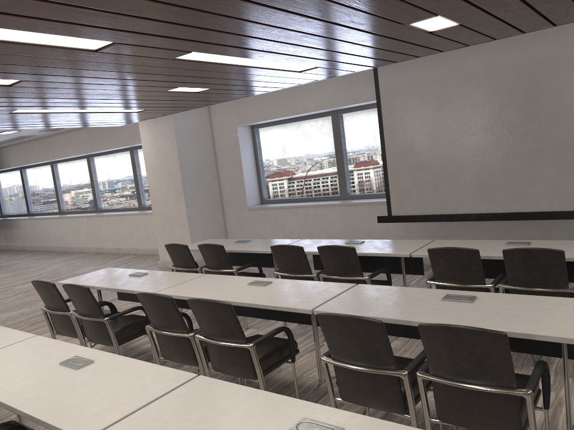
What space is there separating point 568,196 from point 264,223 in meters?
4.76

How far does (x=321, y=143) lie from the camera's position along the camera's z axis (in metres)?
8.10

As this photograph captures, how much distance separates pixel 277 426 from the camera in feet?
5.81

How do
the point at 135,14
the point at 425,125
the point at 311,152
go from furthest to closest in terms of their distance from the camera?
the point at 311,152 → the point at 425,125 → the point at 135,14

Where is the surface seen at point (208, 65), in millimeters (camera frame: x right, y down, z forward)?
(-588, -1116, 3709)

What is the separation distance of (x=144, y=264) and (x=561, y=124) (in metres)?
7.40

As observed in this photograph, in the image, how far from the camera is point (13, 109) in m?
4.60

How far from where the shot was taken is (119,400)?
7.02 feet

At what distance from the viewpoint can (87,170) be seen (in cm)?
1226

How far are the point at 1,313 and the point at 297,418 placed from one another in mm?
6788

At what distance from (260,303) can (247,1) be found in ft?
6.14

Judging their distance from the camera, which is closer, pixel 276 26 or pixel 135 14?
pixel 135 14

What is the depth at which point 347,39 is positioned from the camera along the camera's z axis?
3.39m

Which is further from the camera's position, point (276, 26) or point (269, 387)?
point (269, 387)

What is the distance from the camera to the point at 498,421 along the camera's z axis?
2.19 metres

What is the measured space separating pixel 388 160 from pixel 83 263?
7283 mm

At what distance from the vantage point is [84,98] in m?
4.51

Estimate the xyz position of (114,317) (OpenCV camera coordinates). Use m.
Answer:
(-1.37, 0.81, 3.95)

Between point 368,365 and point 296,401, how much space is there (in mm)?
655

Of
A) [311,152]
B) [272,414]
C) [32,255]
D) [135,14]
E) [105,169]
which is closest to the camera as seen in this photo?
[272,414]

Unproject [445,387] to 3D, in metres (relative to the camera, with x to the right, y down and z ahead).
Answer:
(0.73, 0.79, 2.29)

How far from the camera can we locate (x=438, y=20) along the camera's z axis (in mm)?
3222

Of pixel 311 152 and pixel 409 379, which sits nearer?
pixel 409 379
